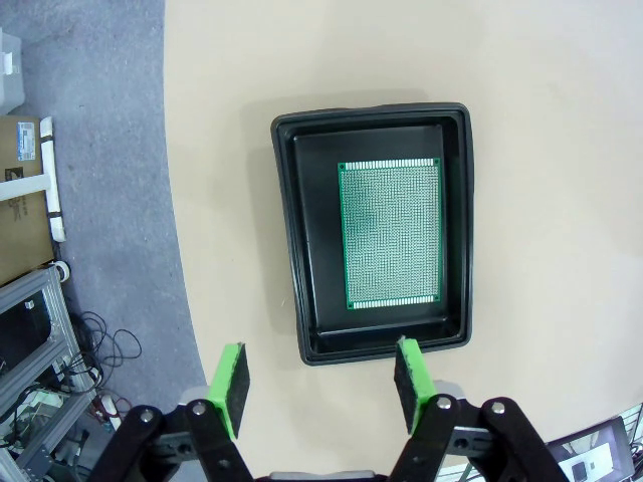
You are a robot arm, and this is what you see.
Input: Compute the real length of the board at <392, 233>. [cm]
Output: 11.9 centimetres
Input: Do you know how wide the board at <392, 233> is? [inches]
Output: 3.1 inches
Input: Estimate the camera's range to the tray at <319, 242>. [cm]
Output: 28.2 centimetres
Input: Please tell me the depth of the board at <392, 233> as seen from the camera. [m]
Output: 0.281 metres
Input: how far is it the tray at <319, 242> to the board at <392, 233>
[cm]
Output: 5.7 centimetres
